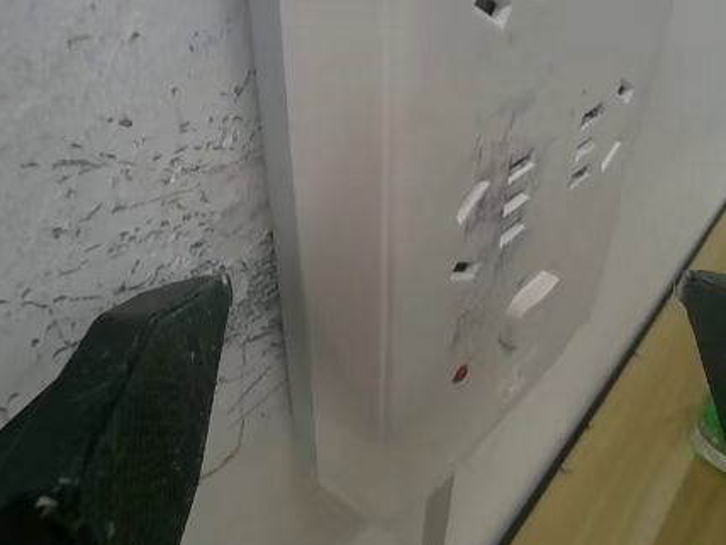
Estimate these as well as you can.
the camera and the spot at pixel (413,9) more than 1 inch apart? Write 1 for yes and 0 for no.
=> 1
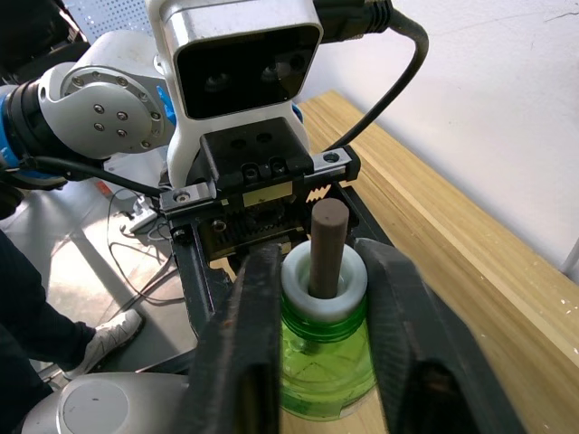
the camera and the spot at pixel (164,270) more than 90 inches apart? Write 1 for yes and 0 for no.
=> 0
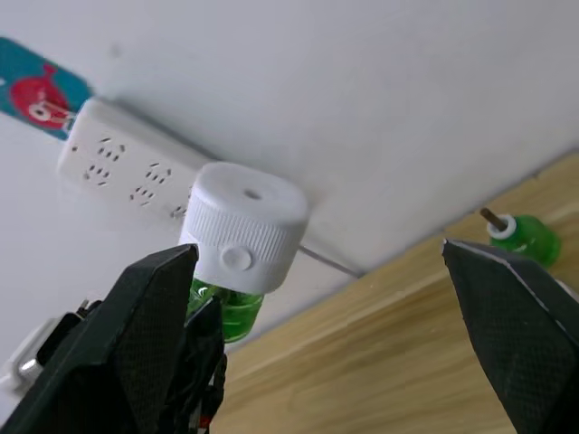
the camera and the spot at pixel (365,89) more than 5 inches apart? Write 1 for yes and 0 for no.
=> 1
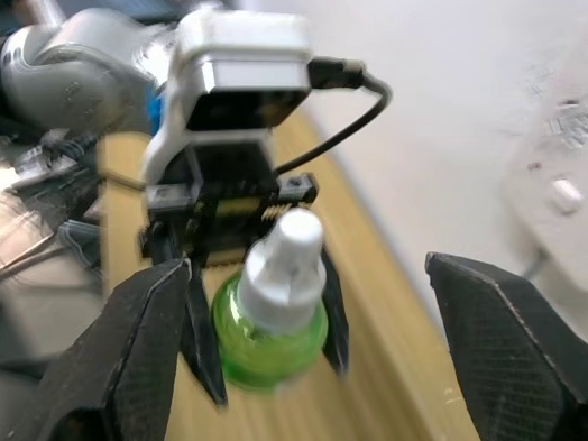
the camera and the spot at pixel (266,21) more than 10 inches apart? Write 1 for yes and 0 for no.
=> 0
